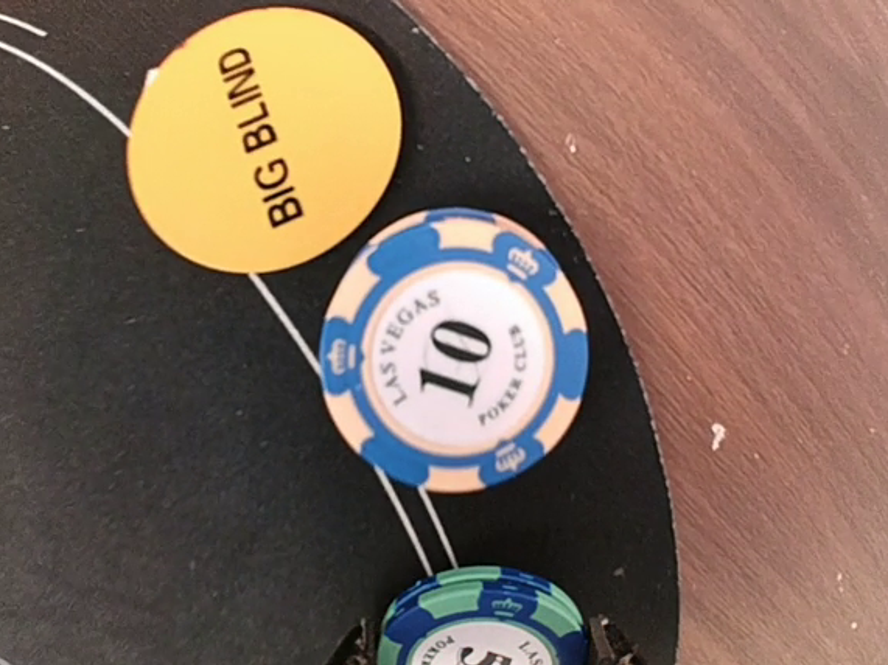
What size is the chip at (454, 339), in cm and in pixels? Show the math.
Actual size ~ 4.2 cm
Edge pixels: (454, 208), (454, 491)
Size in pixels = 491 - 208 = 283 px
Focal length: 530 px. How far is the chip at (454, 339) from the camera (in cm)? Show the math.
Depth = focal length * actual size / size in pixels = 530 * 4.2 / 283 = 7.9 cm
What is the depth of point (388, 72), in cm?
8.0
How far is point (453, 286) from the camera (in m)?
0.07
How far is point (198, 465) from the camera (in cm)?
8.6
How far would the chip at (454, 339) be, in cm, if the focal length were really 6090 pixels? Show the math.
Depth = focal length * actual size / size in pixels = 6090 * 4.2 / 283 = 90.4 cm
